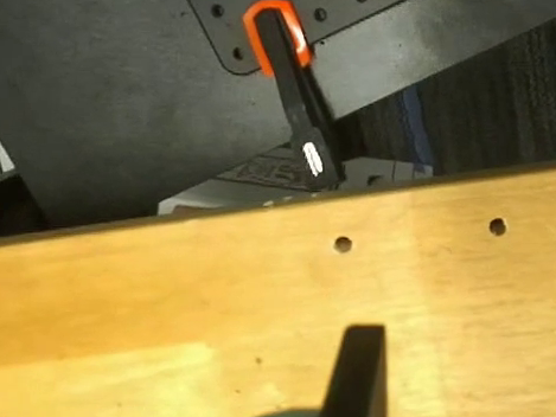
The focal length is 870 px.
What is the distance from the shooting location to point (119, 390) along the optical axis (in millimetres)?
504

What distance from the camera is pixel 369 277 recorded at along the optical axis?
18.02 inches

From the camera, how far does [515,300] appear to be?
44.5 cm

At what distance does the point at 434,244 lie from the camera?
0.446 m

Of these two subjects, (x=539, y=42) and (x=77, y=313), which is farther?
(x=539, y=42)

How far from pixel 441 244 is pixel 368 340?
1.000 feet

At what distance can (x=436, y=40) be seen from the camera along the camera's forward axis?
1.627 ft

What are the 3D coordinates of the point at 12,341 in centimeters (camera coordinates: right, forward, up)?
(-14.0, 50.8, -7.3)

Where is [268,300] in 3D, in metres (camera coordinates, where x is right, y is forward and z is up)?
(-0.004, 0.472, -0.049)

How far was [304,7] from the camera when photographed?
49.8cm

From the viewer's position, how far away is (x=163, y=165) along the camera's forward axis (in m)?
0.555

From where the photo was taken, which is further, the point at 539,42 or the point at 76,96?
the point at 539,42

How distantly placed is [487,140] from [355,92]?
85.4cm

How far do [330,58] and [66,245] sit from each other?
17.6 cm

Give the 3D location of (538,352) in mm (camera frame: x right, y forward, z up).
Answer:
(139, 450, -78)

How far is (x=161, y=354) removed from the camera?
0.493 m

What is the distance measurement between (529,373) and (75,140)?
305 millimetres

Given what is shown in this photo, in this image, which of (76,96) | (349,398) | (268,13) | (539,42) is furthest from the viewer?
(539,42)

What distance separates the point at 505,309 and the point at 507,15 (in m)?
0.168

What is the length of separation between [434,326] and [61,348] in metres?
0.203

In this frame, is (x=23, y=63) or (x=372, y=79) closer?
(x=372, y=79)

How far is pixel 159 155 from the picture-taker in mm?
554

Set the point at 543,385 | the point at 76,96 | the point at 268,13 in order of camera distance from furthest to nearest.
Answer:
the point at 76,96 > the point at 268,13 > the point at 543,385
